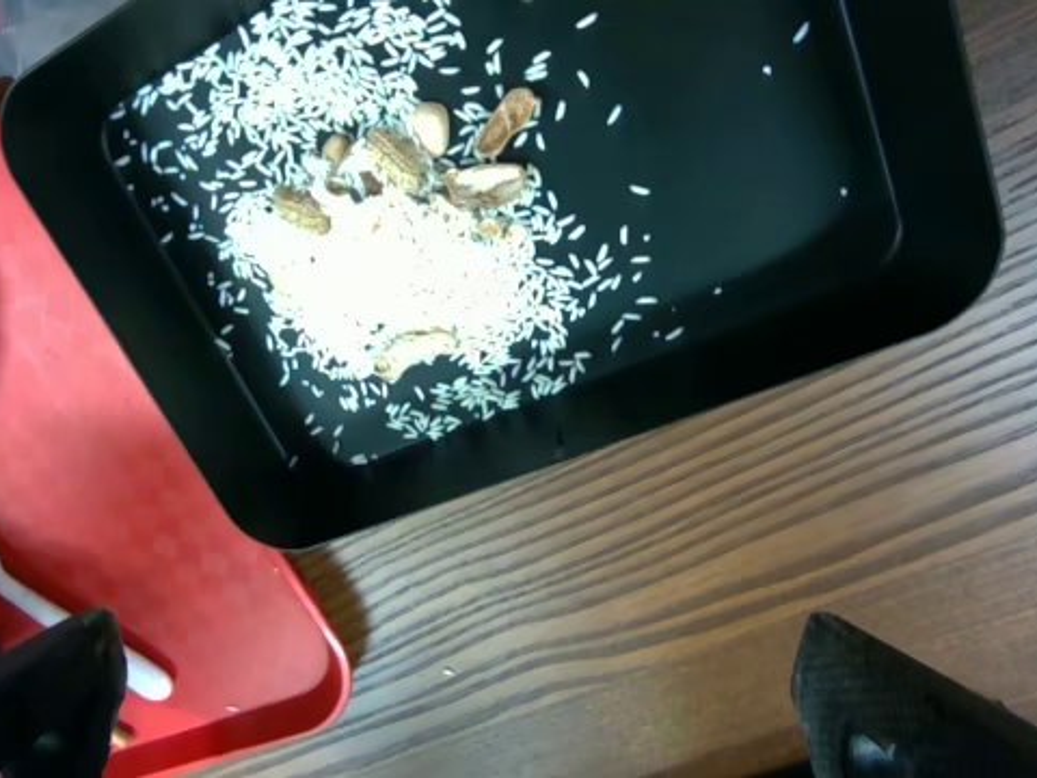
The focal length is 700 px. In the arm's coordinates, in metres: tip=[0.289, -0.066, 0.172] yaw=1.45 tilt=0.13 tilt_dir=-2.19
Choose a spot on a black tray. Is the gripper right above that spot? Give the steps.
Black tray: at (854, 130)
Going straight down, the gripper lands at: (516, 310)
Error right in the image ≈ 0.107 m
Error up in the image ≈ 0.063 m
Image right, in the arm's axes = (cos(yaw), sin(yaw)) = (cos(1.45), sin(1.45)) = (0.121, 0.993)
Image up, in the arm's axes = (-sin(yaw), cos(yaw)) = (-0.993, 0.121)
Move = error right · image right + error up · image up = 0.107 · (0.121, 0.993) + 0.063 · (-0.993, 0.121) = (-0.050, 0.114) m
Target = tip + move = (0.289, -0.066) + (-0.050, 0.114) = (0.239, 0.048) m
Distance to move = √((-0.050)² + 0.114²) = 0.124 m
Lined up (within 0.02 m)? 0.124 ≥ 0.02, so no
